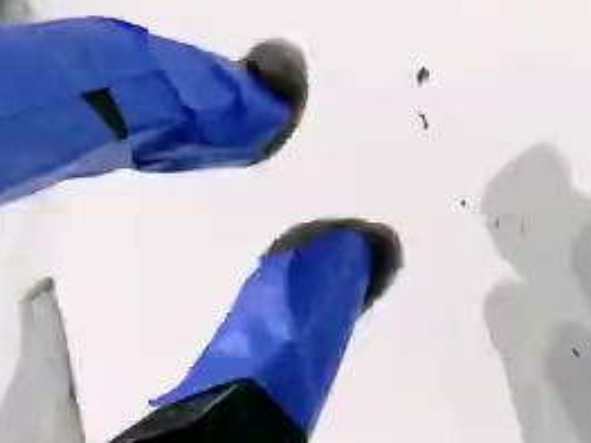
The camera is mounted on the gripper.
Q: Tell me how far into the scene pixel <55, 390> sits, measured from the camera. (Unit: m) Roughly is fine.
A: 0.41
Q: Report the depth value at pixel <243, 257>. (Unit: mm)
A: 253
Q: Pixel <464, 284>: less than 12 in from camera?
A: Yes
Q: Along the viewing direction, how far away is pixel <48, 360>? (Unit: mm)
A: 421
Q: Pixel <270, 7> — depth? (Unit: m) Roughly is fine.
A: 0.26
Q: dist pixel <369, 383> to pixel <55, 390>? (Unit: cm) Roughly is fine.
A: 24
